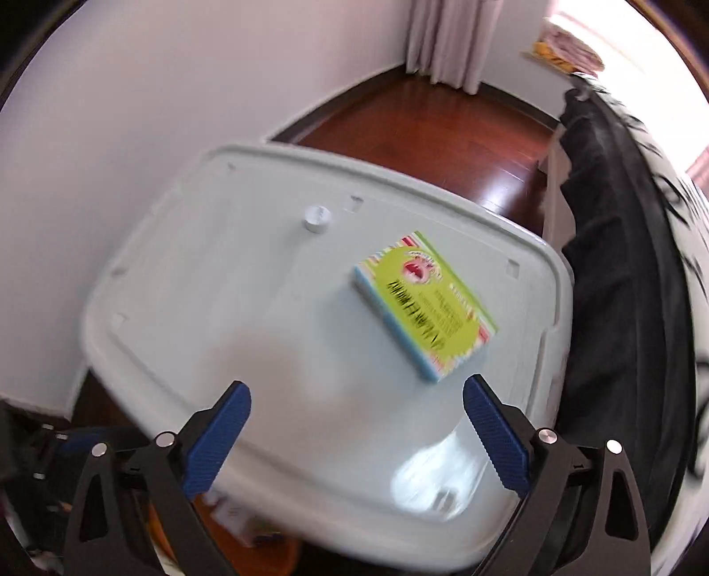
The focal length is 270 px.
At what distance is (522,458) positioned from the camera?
0.199ft

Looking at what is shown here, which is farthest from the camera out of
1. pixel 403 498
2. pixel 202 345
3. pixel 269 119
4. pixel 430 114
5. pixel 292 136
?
pixel 430 114

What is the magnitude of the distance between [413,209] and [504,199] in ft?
2.459

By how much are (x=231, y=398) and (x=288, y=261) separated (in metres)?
0.242

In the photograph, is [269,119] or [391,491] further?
[269,119]

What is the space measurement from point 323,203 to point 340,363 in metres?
0.213

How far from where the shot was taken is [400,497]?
0.716 ft

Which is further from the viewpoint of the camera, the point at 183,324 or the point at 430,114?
the point at 430,114

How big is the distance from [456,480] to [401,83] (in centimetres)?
181.7

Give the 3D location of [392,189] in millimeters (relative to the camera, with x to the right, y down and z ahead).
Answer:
(50, -168, 358)

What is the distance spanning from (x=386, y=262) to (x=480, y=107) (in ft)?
5.105

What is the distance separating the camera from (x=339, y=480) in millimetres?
225

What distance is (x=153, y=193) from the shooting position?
51.7cm

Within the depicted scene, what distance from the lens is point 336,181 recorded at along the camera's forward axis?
1.187 feet

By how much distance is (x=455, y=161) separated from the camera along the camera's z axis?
3.023 feet

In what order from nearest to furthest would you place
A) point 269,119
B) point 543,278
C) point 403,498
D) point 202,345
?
point 403,498 → point 202,345 → point 543,278 → point 269,119

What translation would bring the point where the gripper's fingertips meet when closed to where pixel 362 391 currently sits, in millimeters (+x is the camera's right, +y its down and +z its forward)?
(3, 46, 132)

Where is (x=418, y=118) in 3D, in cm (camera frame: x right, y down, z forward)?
(28.6, -89.8, 103.8)

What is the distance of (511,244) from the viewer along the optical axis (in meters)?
0.330

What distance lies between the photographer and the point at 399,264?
0.910ft

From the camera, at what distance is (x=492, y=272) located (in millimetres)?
313

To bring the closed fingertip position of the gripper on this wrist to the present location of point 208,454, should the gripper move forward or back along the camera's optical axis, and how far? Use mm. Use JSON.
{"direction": "back", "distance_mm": 60}

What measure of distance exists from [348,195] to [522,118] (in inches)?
65.08

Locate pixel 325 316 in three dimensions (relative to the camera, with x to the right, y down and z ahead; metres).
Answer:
(-0.034, 0.009, 0.290)

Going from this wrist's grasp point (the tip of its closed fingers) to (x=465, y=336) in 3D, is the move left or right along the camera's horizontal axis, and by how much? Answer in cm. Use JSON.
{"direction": "right", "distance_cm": 10.3}

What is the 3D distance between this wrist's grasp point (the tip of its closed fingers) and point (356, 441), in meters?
0.145

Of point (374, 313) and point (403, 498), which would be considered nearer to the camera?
point (403, 498)
